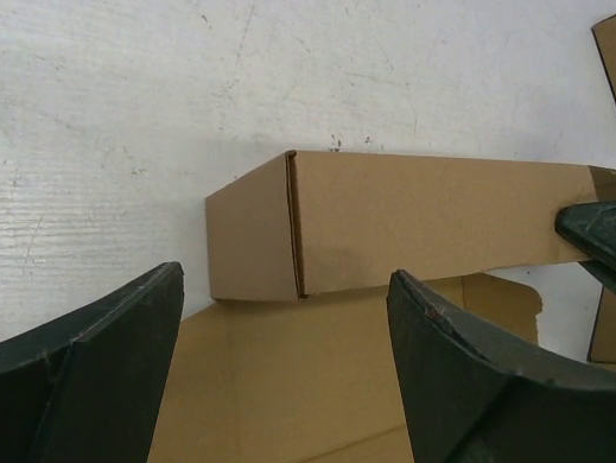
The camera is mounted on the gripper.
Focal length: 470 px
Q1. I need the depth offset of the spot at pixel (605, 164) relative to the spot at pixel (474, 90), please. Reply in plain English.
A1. The spot at pixel (605, 164) sits 9.5 cm further back.

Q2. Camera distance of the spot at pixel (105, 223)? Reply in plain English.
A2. That's 20.6 cm.

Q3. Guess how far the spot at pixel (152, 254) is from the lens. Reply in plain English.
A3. Depth: 21.5 cm.

